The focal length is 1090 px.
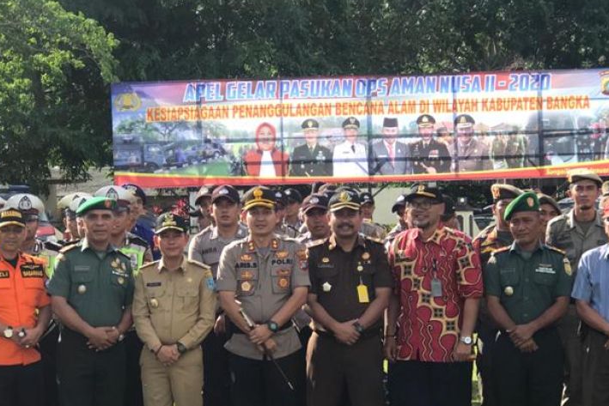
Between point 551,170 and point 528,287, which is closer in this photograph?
point 528,287

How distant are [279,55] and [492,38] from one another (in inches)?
501

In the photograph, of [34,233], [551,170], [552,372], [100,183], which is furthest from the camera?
[100,183]

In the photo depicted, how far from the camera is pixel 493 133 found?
62.7 feet

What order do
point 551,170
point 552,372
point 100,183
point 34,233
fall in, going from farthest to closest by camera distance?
point 100,183
point 551,170
point 34,233
point 552,372

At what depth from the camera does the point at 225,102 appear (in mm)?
19962

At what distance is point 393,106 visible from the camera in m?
19.5

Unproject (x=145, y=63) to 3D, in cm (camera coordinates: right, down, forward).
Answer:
(-420, -370, 2900)

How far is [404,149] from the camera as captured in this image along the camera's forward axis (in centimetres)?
1936

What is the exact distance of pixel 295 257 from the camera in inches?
262

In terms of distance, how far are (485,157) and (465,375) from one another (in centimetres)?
1292

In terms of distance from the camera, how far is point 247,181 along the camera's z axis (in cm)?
1969

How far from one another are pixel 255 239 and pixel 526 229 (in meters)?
1.64

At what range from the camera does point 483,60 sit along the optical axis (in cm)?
4072

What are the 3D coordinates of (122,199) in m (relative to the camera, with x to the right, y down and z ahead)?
(-1.27, -0.02, 7.66)

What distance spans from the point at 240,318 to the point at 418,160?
43.0 ft

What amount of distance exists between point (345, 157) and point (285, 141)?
113 cm

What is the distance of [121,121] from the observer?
2049 centimetres

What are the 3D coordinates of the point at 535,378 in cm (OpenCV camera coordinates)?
(138, 104, 648)

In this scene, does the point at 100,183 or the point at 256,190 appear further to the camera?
the point at 100,183

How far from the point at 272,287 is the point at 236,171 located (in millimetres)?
13276

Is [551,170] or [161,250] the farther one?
[551,170]

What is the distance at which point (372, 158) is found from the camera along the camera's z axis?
1950cm
